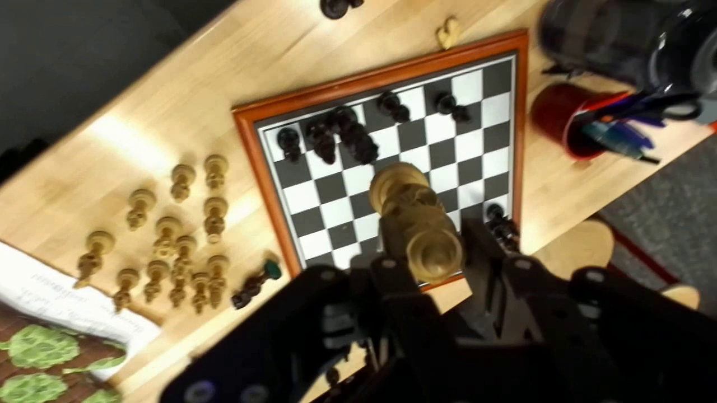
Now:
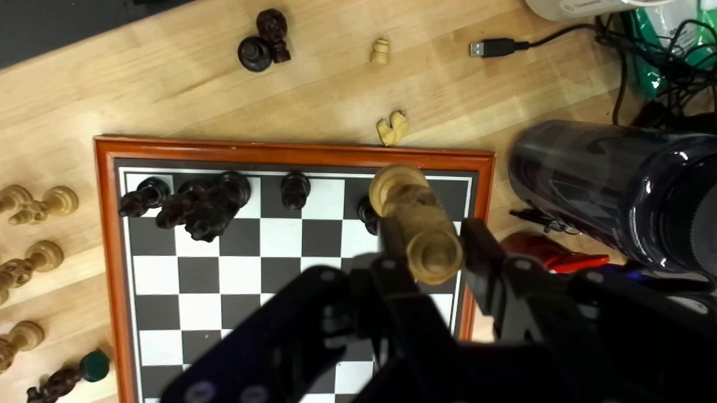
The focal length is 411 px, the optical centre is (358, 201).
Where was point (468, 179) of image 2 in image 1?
[511, 57]
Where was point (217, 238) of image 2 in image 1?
[339, 158]
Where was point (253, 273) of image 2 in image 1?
[368, 175]
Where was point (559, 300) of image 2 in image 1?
on the gripper
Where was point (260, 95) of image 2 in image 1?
[342, 37]
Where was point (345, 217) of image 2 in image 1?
[427, 114]
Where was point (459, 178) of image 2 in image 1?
[505, 59]
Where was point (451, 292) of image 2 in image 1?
[506, 145]
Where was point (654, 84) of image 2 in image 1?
out of view
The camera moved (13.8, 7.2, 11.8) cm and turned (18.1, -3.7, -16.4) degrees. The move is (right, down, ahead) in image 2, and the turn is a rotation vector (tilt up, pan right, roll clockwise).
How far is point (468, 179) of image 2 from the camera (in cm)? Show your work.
Match in image 1: (511, 57)
Lens distortion: small
Corrected for the turn = (511, 57) rotated by (-18.1, 3.7, 16.4) degrees = (551, 240)
Shift in x = 551 - 468 = 83 px
Pixels from centre = 551 - 358 = 193 px
Depth = (focal length * move right - pixels from centre * move ahead) / shift = (411 * 13.8 - 193 * 11.8) / 83 = (5671.8 - 2277.4) / 83 = 3394.4 / 83 = 40.9 cm
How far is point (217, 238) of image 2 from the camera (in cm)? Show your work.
Match in image 1: (339, 158)
Lens distortion: small
Corrected for the turn = (339, 158) rotated by (-18.1, 3.7, 16.4) degrees = (360, 288)
Shift in x = 360 - 217 = 143 px
Pixels from centre = 360 - 358 = 2 px
Depth = (focal length * move right - pixels from centre * move ahead) / shift = (411 * 13.8 - 2 * 11.8) / 143 = (5671.8 - 23.6) / 143 = 5648.2 / 143 = 39.5 cm
